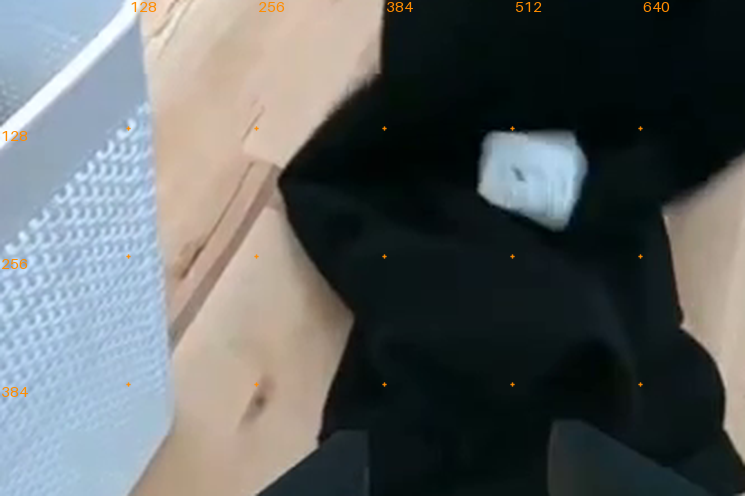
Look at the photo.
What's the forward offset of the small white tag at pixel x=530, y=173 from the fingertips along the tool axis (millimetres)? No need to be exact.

About 283 millimeters

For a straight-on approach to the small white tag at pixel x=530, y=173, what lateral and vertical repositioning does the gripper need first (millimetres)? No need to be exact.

61 millimeters to the right, 9 millimeters up

